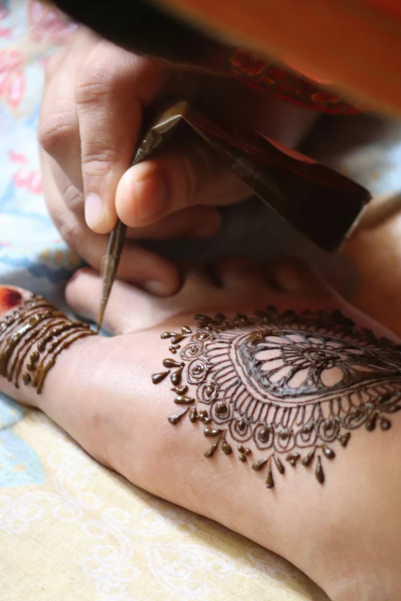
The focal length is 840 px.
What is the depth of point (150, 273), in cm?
32.1
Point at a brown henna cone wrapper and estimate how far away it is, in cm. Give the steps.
Position in the image: (263, 178)
Endpoints: (134, 162), (369, 196)
Apparent span = sqrt((369 - 134)^2 + (196 - 162)^2) = 237 px
Real span: about 8.0 cm
Distance from the camera = focal length * real span / apparent span = 840 * 8.0 / 237 = 28.4 cm
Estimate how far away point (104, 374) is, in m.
0.278
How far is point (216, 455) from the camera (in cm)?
25.0
